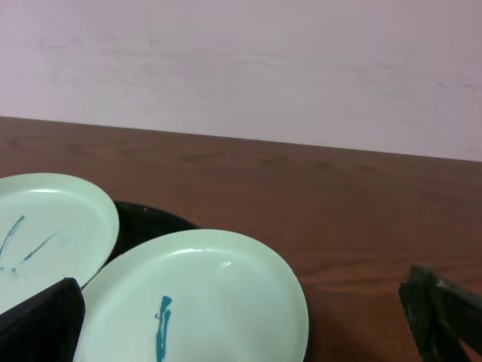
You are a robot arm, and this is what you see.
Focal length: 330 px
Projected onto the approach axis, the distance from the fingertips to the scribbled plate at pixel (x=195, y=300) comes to 139 millimeters.
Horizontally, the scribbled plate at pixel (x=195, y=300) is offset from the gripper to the left.
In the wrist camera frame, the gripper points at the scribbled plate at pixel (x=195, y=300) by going down.
